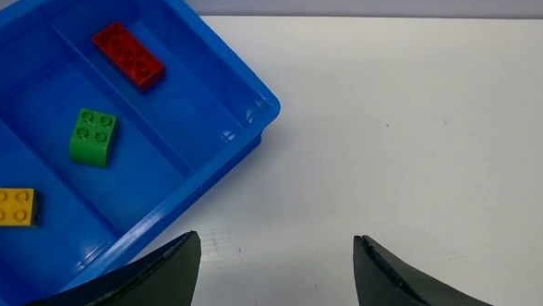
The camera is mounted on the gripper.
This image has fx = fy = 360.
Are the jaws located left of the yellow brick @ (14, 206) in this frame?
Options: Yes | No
No
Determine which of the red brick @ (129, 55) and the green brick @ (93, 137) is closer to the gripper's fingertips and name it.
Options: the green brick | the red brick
the green brick
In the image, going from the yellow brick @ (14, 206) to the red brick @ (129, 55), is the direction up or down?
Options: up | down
up
